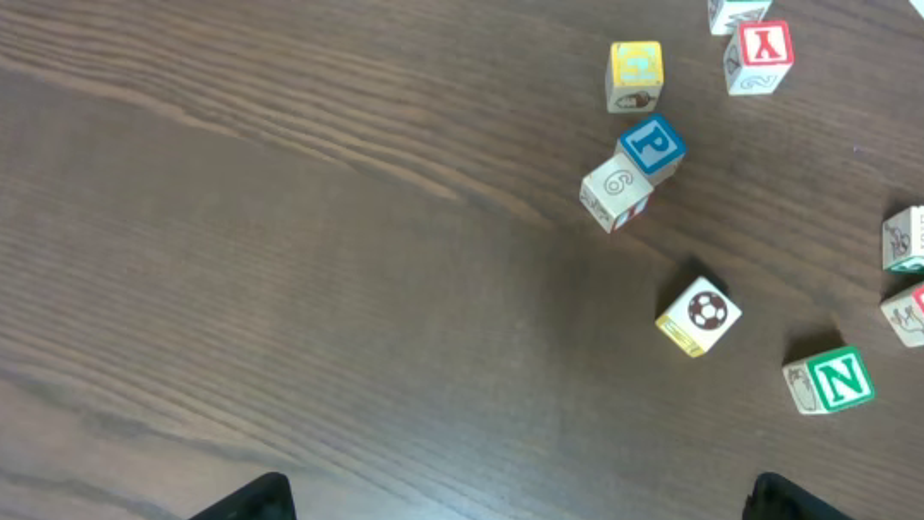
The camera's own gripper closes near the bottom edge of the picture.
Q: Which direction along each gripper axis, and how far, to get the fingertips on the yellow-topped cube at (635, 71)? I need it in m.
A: To get to the yellow-topped cube at (635, 71): 0.07 m to the right, 0.05 m up and 0.29 m forward.
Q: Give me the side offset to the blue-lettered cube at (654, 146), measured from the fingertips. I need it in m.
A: Probably 0.08 m to the right.
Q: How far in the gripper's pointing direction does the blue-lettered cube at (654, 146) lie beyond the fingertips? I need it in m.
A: Roughly 0.26 m.
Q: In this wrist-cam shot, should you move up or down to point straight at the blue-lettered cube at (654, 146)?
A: Head up to aim at the blue-lettered cube at (654, 146).
